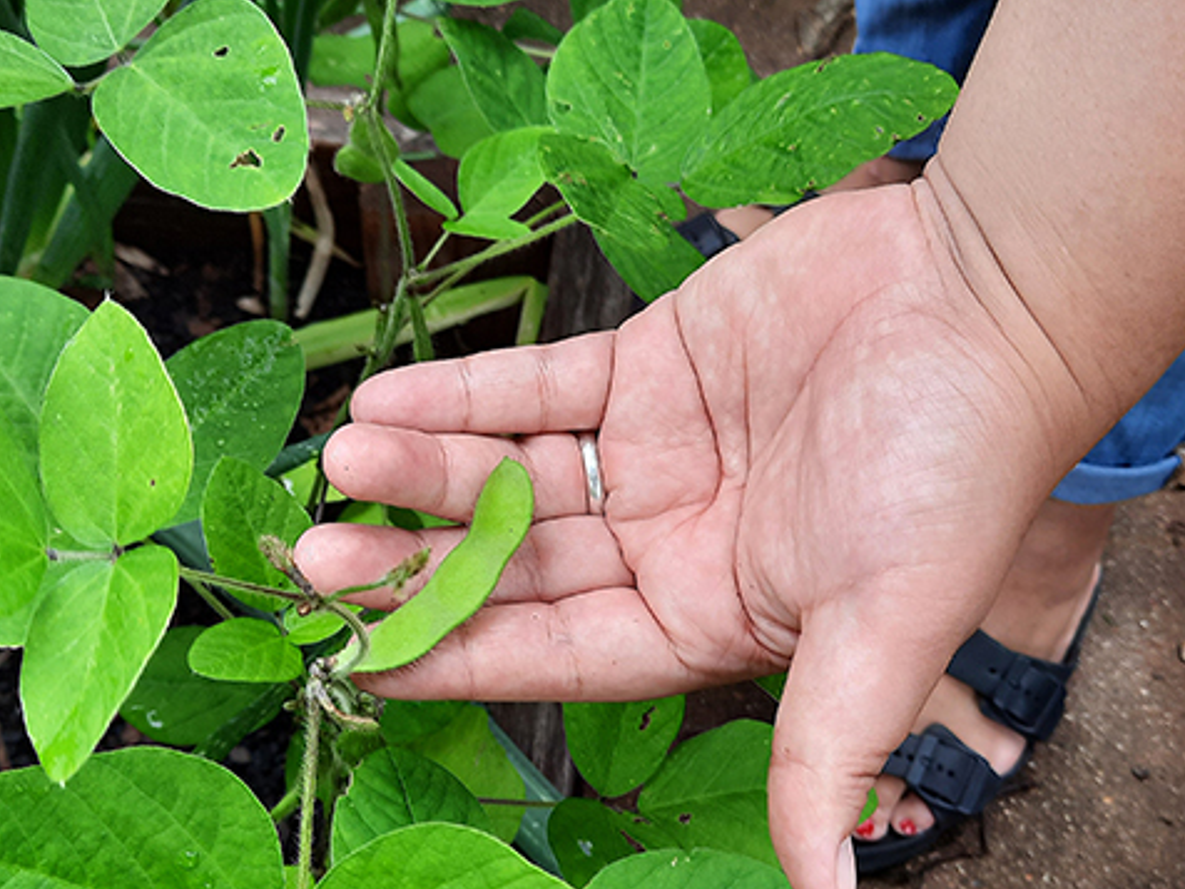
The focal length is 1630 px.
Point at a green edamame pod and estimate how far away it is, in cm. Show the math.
Pixel: (459, 573)
Endpoints: (382, 671), (529, 476)
Apparent size = sqrt((529 - 382)^2 + (671 - 476)^2) = 244 px
True size: about 5.8 cm
Distance from the camera = focal length * true size / apparent size = 1630 * 5.8 / 244 = 38.7 cm
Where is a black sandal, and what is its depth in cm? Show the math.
Pixel: (959, 763)
Endpoints: (865, 875), (1094, 593)
Apparent size = sqrt((1094 - 865)^2 + (875 - 593)^2) = 363 px
True size: about 19.6 cm
Distance from the camera = focal length * true size / apparent size = 1630 * 19.6 / 363 = 88.0 cm
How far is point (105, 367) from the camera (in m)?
0.337
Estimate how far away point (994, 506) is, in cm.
49.3
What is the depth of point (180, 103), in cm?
38.1
